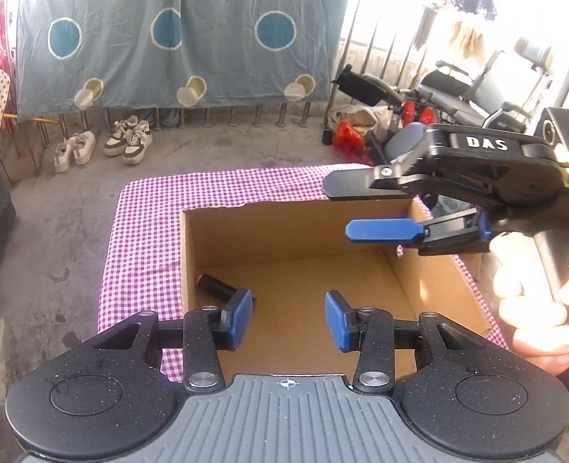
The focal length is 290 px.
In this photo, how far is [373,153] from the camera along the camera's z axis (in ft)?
3.190

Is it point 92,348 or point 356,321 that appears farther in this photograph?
point 356,321

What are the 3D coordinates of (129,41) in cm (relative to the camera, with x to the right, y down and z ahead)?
(-70.4, -85.1, 95.2)

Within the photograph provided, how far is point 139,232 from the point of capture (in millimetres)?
384

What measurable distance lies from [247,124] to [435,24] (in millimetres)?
1333

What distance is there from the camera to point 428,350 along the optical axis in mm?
72

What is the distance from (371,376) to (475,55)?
6.944 feet

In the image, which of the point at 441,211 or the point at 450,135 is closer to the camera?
the point at 450,135

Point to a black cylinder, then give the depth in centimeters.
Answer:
[217,286], 32.8 centimeters

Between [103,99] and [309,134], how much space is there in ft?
3.741

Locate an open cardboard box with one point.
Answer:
(196, 252)

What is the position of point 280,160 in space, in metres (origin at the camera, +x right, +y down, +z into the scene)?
(-0.020, -0.338, 1.352)

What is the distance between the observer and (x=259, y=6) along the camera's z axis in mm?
1014

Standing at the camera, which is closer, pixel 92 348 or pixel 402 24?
pixel 92 348

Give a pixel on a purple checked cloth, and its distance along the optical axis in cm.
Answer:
(142, 213), 40.6 cm

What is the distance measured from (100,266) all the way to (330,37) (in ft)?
4.714

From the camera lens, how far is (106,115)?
3.916 feet

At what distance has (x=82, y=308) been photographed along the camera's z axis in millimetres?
702

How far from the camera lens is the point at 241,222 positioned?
1.047ft

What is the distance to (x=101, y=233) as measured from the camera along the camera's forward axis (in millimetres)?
900
